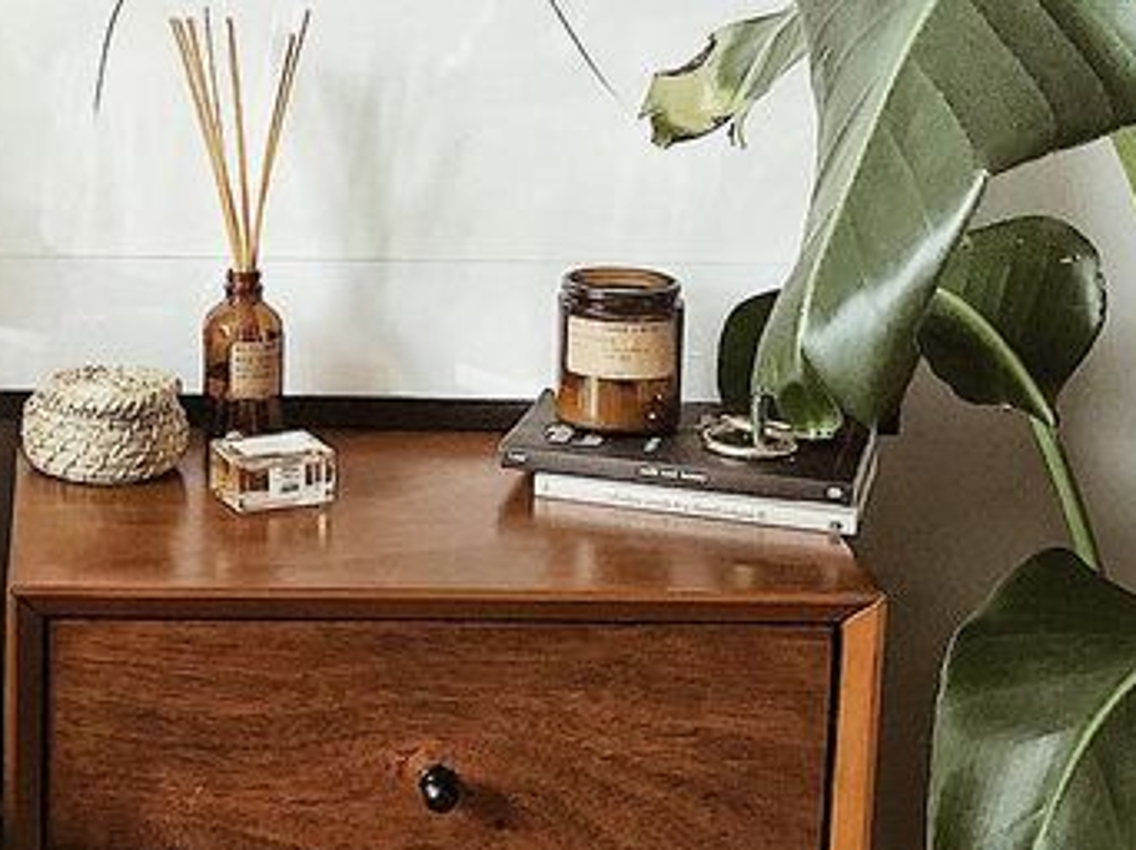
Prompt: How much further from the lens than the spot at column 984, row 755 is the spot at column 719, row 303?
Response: That's about 0.38 metres.

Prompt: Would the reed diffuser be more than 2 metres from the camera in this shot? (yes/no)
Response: yes

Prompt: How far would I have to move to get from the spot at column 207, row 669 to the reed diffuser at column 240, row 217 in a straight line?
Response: They're about 0.37 metres apart.

